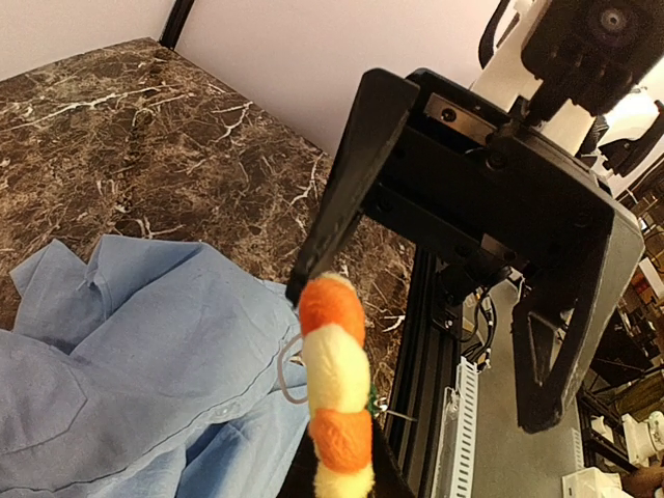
Question: Assess if the point at (587, 77) is at a larger distance from the camera than the point at (65, 314).
Answer: no

Question: what depth is the point at (240, 201) at
(in cm)
Answer: approximately 46.2cm

Question: What's the camera's distance to the point at (358, 277) in cm?
Answer: approximately 49.6cm

Question: Depth estimate for the point at (189, 454), please. (in cm)
Answer: approximately 21.8cm

